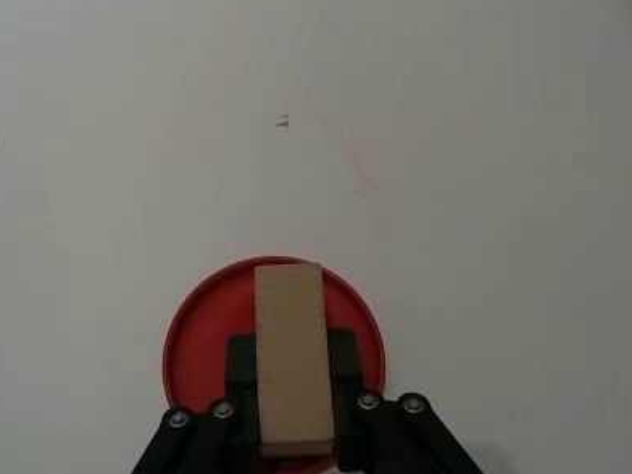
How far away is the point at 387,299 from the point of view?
0.197m

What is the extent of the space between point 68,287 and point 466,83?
5.78 inches

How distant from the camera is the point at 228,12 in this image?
22.4 cm

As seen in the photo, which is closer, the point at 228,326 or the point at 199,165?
the point at 228,326

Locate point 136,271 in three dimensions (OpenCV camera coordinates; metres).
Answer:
(-0.055, 0.011, 0.193)

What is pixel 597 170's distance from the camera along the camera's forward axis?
211 millimetres

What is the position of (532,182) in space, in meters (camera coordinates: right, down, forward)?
(0.070, -0.018, 0.208)

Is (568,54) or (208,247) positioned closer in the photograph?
(208,247)

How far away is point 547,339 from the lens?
7.67 inches

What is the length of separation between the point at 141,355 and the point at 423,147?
0.110m

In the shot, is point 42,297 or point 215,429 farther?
point 42,297

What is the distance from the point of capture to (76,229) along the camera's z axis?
19.5 cm

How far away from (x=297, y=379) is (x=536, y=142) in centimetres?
11.4

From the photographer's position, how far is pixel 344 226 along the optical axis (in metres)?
0.202

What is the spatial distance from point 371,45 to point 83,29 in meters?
0.104

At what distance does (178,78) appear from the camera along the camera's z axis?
0.214 meters

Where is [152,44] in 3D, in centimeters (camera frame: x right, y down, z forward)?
(-5.8, -6.9, 21.8)

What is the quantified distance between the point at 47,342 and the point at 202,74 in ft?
0.330

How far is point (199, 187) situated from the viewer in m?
0.201

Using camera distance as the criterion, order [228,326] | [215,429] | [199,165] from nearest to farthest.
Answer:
[215,429] < [228,326] < [199,165]

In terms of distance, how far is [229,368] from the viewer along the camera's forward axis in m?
0.162

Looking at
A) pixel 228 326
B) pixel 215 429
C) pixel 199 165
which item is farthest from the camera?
pixel 199 165

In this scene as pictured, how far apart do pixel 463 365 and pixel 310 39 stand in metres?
0.120
